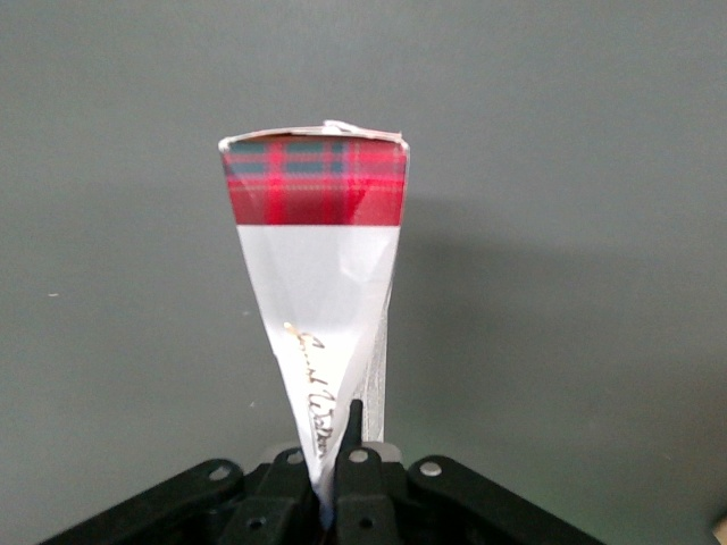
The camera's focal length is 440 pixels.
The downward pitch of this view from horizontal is 70°.
